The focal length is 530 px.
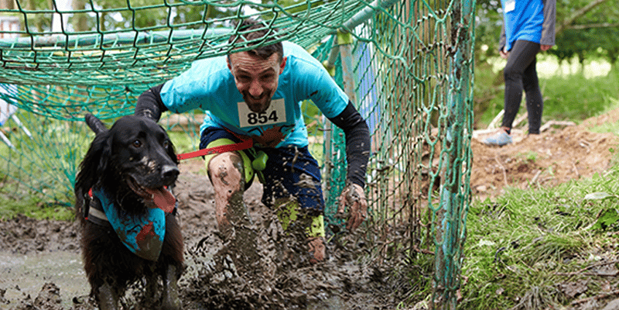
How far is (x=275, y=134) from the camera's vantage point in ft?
9.82

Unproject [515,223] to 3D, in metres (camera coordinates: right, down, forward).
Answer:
(1.04, 0.35, 2.66)

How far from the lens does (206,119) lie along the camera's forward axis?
3.24 m

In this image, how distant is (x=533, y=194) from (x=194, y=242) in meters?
2.57

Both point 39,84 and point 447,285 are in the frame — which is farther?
point 39,84

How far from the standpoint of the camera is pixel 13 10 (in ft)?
5.89

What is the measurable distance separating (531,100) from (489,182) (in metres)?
1.25

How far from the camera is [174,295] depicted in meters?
2.53

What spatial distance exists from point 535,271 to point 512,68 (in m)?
3.08

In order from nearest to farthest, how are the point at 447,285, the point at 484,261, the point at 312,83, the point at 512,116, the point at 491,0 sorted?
the point at 447,285 → the point at 484,261 → the point at 312,83 → the point at 512,116 → the point at 491,0

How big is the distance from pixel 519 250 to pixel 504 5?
3.24 metres

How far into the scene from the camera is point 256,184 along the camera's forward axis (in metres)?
6.20

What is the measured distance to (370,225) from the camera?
3297 mm

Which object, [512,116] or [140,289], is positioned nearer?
[140,289]

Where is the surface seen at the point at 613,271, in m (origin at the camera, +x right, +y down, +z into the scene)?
(1.15, 0.44, 1.98)

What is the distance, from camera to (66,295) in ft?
9.70

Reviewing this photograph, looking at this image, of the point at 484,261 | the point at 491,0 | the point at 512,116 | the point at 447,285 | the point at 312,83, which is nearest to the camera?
the point at 447,285

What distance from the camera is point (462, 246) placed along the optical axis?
1877 millimetres

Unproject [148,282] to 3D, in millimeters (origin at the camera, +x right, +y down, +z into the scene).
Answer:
(-798, 633, 2617)

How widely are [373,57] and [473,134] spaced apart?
10.9 ft

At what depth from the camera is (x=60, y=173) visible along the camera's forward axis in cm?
561

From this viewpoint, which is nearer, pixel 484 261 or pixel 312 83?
pixel 484 261

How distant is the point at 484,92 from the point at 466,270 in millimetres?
7723
